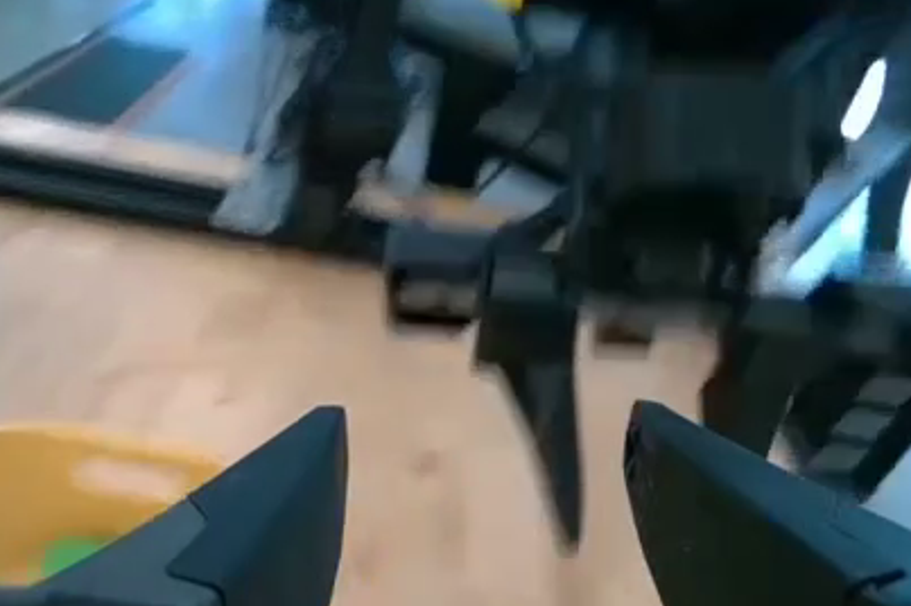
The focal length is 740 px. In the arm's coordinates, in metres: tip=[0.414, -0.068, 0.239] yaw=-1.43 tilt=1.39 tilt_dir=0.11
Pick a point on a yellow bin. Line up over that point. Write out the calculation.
Yellow bin: at (16, 491)
Going straight down, the gripper lands: below the picture
Error right in the picture ≈ -0.151 m
Error up in the picture ≈ 0.147 m
Picture right, in the arm's axes = (cos(yaw), sin(yaw)) = (cos(-1.43), sin(-1.43)) = (0.140, -0.990)
Picture up, in the arm's axes = (-sin(yaw), cos(yaw)) = (0.990, 0.140)
Move = error right × picture right + error up × picture up = -0.151 × (0.140, -0.990) + 0.147 × (0.990, 0.140) = (0.124, 0.170) m
New position = tip + move = (0.414, -0.068) + (0.124, 0.170) = (0.538, 0.102) m
Length of the move = √(0.124² + 0.170²) = 0.210 m
Lined up before the move (within 0.02 m)? 0.210 ≥ 0.02, so no
